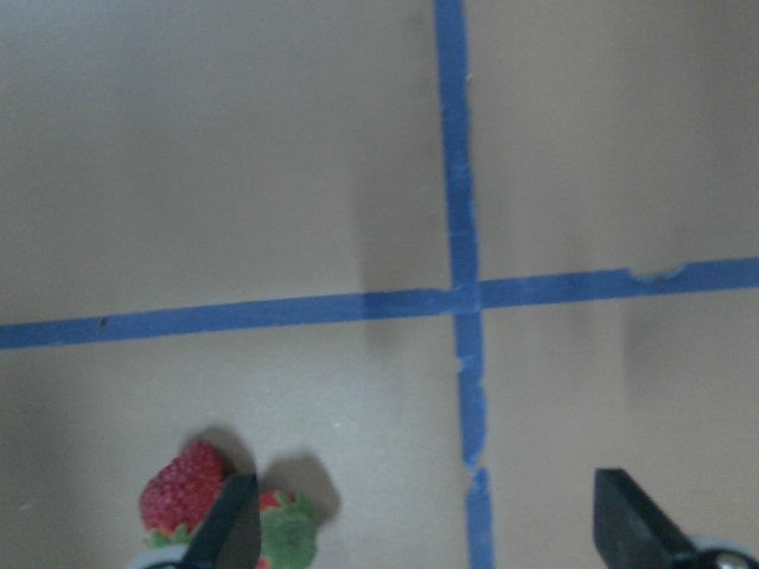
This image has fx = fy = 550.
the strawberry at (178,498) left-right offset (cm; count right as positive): -8.3
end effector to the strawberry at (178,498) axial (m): 0.028
